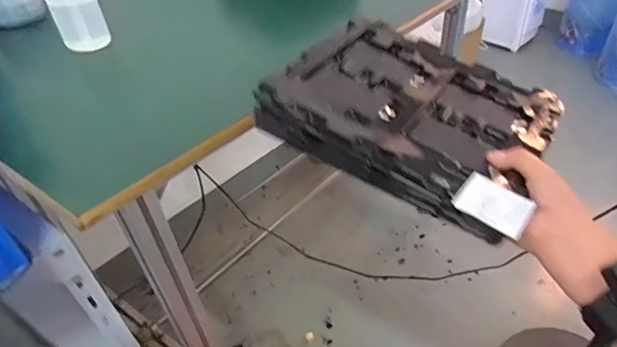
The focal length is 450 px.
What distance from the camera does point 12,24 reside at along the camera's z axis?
0.826 meters

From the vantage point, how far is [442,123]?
0.459m

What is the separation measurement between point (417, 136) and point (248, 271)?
3.277 ft

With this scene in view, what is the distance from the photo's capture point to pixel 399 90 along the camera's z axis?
501mm

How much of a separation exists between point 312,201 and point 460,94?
92.8cm

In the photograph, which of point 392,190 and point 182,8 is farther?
point 182,8

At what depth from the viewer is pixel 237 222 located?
1.488m

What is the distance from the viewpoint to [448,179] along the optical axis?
39.6cm

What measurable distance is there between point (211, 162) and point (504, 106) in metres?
1.161

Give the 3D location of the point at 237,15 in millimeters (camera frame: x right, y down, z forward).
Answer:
(-150, -352, 1076)

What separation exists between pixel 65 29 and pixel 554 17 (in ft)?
7.302

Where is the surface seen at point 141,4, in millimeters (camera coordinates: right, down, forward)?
(-322, -333, 991)

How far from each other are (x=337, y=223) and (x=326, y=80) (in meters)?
0.941

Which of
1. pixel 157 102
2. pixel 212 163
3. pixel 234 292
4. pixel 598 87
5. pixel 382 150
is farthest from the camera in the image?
pixel 598 87

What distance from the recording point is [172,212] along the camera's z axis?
130.2cm

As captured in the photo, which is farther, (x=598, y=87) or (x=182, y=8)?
(x=598, y=87)

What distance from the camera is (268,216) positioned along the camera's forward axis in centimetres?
154.1

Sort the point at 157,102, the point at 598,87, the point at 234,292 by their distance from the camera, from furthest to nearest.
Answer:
the point at 598,87, the point at 234,292, the point at 157,102

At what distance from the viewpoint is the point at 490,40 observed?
2351 millimetres

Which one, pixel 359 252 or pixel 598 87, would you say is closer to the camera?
pixel 359 252

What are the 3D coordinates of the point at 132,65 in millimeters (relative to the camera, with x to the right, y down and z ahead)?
(-346, -215, 997)

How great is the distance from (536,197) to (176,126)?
843 millimetres

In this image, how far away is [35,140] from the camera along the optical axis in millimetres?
899
